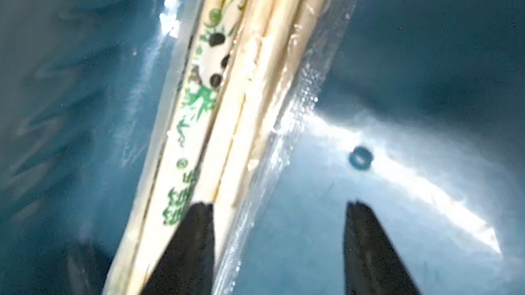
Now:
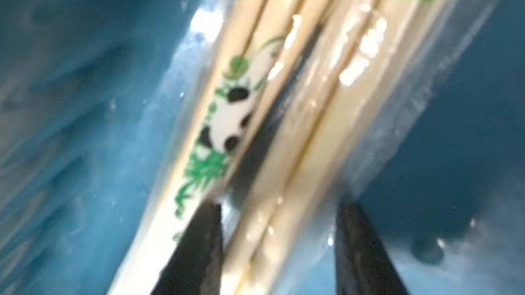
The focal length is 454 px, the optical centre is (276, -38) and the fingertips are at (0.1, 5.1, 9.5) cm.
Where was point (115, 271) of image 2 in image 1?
[127, 207]
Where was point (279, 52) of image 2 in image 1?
[244, 5]
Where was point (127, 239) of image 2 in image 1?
[136, 171]
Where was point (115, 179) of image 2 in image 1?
[125, 116]
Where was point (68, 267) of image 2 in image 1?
[86, 197]
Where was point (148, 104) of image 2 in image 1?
[151, 51]
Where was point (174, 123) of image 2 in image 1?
[170, 67]
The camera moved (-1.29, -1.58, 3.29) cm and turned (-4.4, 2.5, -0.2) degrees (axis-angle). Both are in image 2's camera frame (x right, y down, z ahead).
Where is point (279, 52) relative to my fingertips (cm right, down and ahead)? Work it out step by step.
In image 1: (244, 5)
Lens distortion: small
With the camera's turn undone = (244, 5) rotated by (4.4, -2.5, 0.2) degrees = (224, -30)
Shift in y = -30 - 52 = -82 px
Pixels from centre = -30 - (-38) = 8 px
Depth = (focal length * move down - pixels from centre * move ahead) / shift = (454 * (-1.58) - 8 * 3.29) / (-82) = (-717.32 - 26.32) / (-82) = -743.64 / (-82) = 9.1 cm
Right of the camera = (x - centre x) * depth / focal length = (279 - 276) * 9.1 / 454 = 0.1 cm
Down from the camera = (y - centre y) * depth / focal length = (52 - (-38)) * 9.1 / 454 = 1.8 cm
From the fingertips = (right, down, depth) - fingertips = (0.1, 1.8, 9.1) - (0.1, 5.1, 9.5) = (0.0, -3.3, -0.4) cm
Between the fingers? no
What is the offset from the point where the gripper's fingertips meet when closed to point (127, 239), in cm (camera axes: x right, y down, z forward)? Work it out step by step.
In image 1: (136, 171)
Lens distortion: small
With the camera's turn undone = (136, 171) rotated by (4.4, -2.5, 0.2) degrees = (118, 132)
Shift in y = 132 - 239 = -107 px
Pixels from centre = 132 - (-38) = 170 px
Depth = (focal length * move down - pixels from centre * move ahead) / shift = (454 * (-1.58) - 170 * 3.29) / (-107) = (-717.32 - 559.3) / (-107) = -1276.62 / (-107) = 11.9 cm
Right of the camera: about -3.9 cm
Down from the camera: about 6.8 cm
From the fingertips = (right, down, depth) - fingertips = (-3.9, 6.8, 11.9) - (0.1, 5.1, 9.5) = (-4.0, 1.7, 2.4) cm
Between the fingers? no
